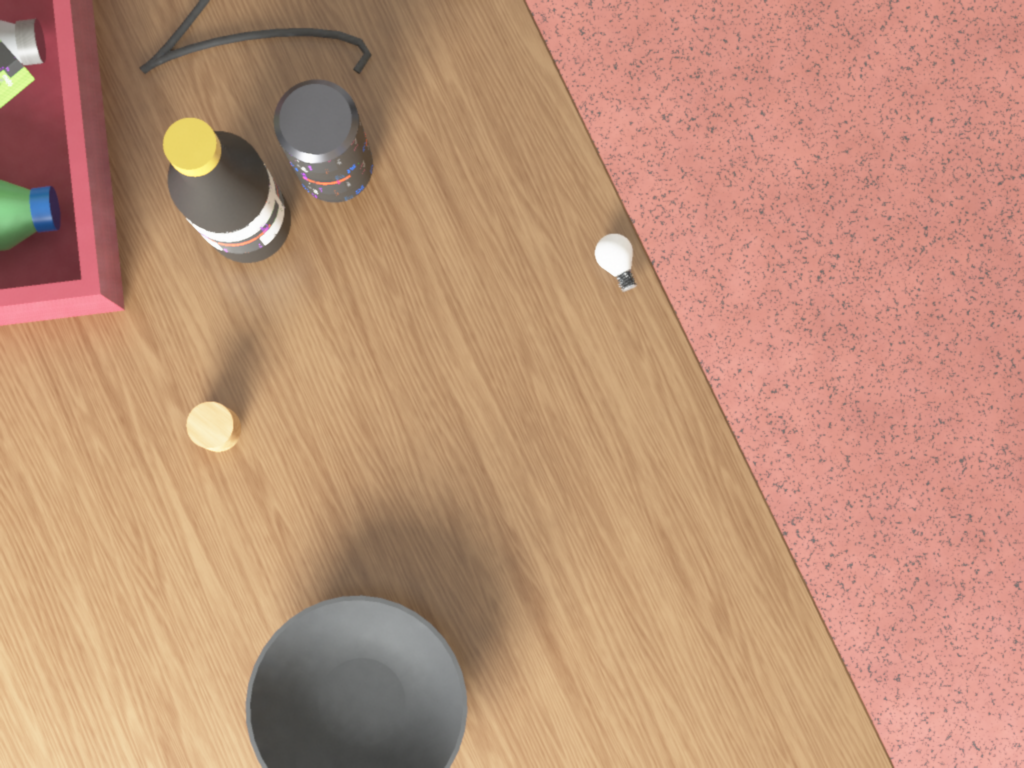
1. What depth does the camera see the bowl near x=356, y=690 at (feet)?
4.0 feet
2. Depth to the surface at x=264, y=733, please. Answer in feet.
3.9 feet
3. In this picture, how far from the camera is the cylinder near x=213, y=426 (feet)?
3.9 feet
4. How far is the bulb near x=617, y=259 from where the picture was taken (feet)?
4.0 feet
5. How far does the surface at x=2, y=552 lie from the point of view of this shot (feet)?
4.0 feet
